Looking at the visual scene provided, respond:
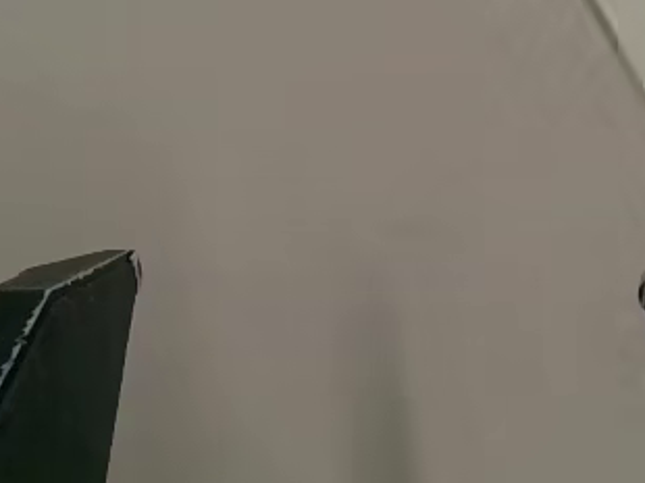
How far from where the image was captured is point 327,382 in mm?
173

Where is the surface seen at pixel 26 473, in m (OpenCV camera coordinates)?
(-0.024, 0.018, 0.066)

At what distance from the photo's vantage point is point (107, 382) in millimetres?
91

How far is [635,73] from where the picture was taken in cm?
26.4

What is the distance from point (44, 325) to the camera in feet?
0.234

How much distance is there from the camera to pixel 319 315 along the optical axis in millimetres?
176

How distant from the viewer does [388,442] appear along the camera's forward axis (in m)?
0.178

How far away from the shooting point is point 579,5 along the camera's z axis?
256 millimetres

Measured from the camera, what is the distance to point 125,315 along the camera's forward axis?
101 millimetres

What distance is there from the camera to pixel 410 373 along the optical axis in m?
0.186
